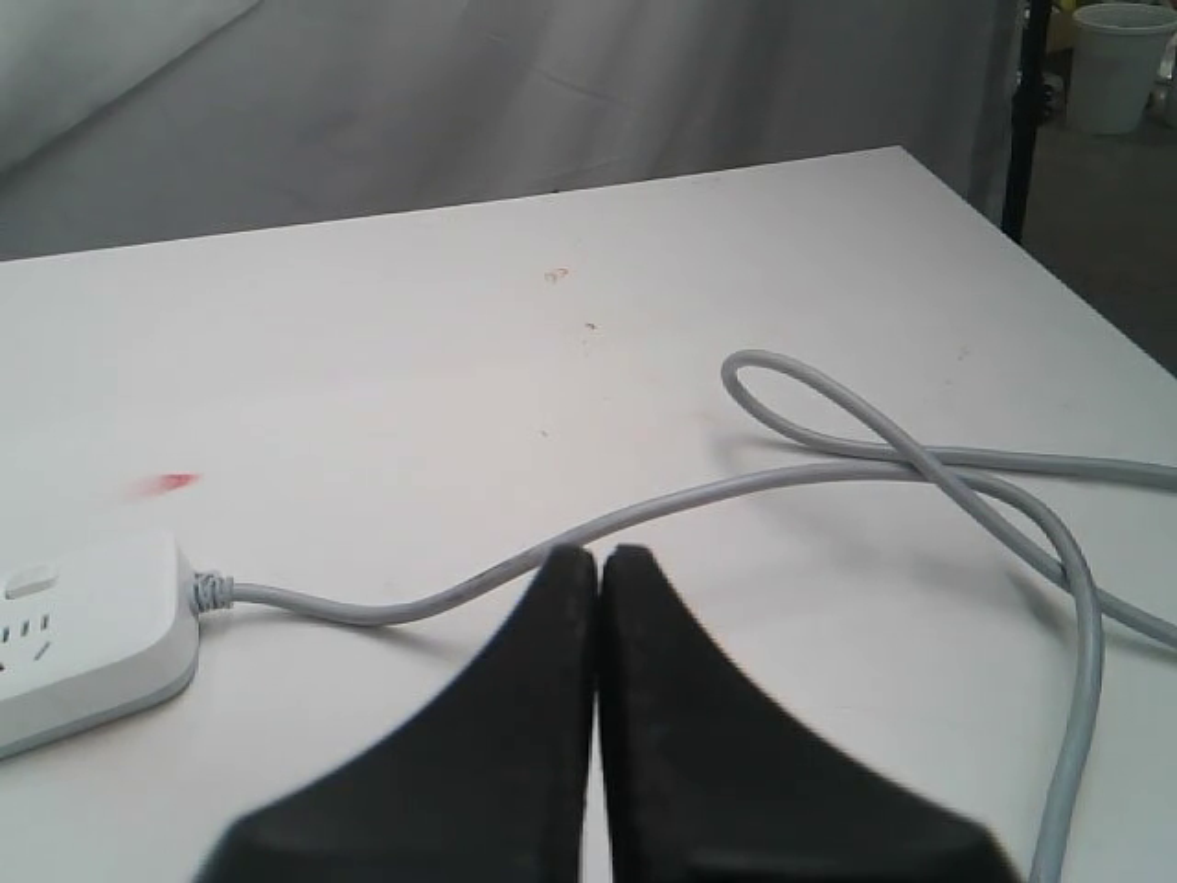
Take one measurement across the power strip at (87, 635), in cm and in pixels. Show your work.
True size ≈ 6.5 cm
Endpoints: (64, 558), (113, 719)
Apparent size = √((113 - 64)² + (719 - 558)²) = 168 px
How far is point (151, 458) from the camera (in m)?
0.447
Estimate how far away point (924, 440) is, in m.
0.413
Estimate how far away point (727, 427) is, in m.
0.432
